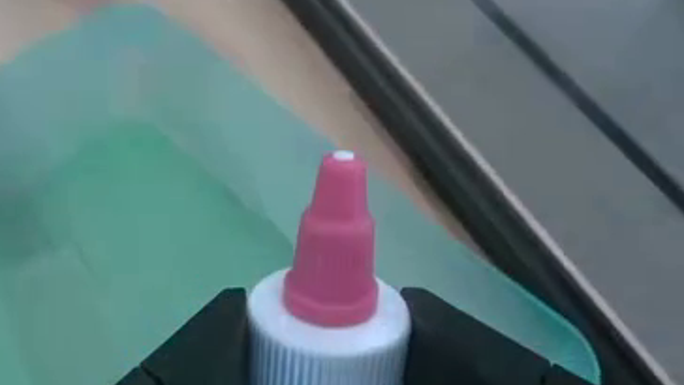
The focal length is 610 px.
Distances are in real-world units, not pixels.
Could you work out the distance between the spot at (153, 376) and the spot at (192, 55)?
Answer: Just about 23.2 cm.
How far is the spot at (153, 376) from me, looking through this camera?
Answer: The camera is 6.9 cm from the spot at (153, 376).
What distance is the spot at (245, 4) from the camera at?
Answer: It's 39.6 cm away.
Is it the case that the spot at (363, 139) is closer to the camera than the spot at (624, 190)? Return a boolean.
Answer: True
